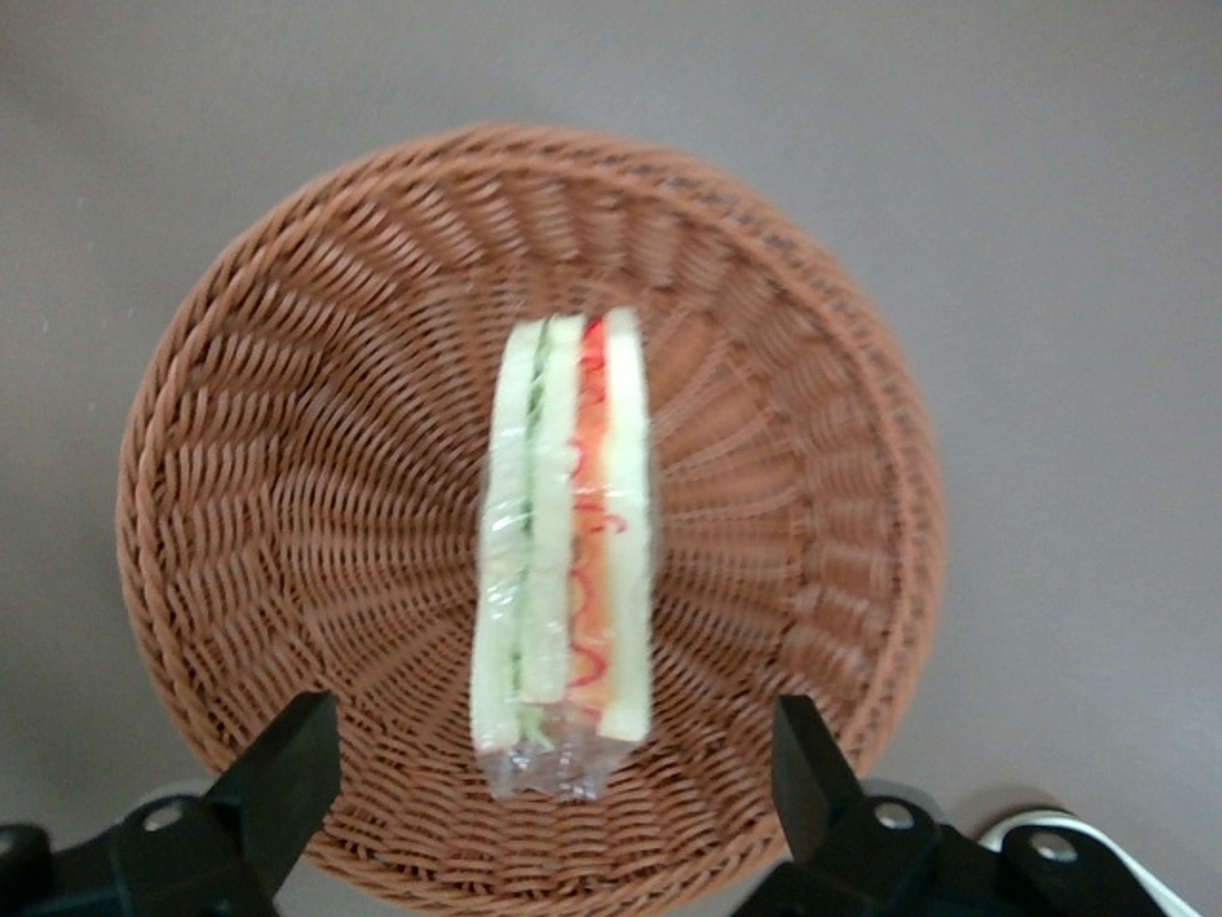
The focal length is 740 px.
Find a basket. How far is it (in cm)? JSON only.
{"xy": [289, 478], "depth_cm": 30.3}
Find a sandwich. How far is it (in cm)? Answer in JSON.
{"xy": [569, 535], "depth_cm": 21.0}
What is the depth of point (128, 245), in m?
0.300
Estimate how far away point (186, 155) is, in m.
0.294
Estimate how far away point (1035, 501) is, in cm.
31.5
